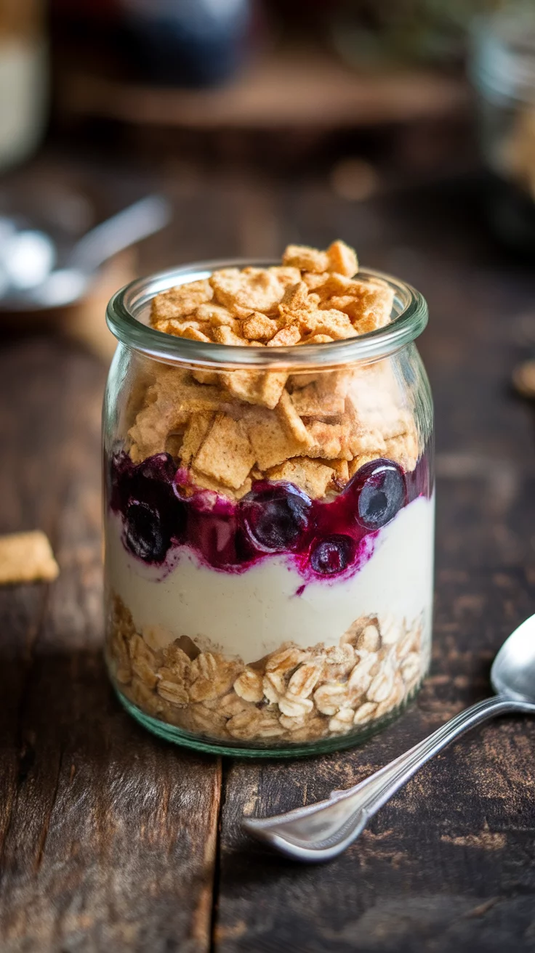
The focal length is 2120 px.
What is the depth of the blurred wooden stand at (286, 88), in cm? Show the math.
Edge pixels: (57, 93), (467, 93)
Actual size ≈ 22.1 cm
Size in pixels = 467 - 57 = 410 px
Depth = focal length * actual size / size in pixels = 2120 * 22.1 / 410 = 114.3 cm
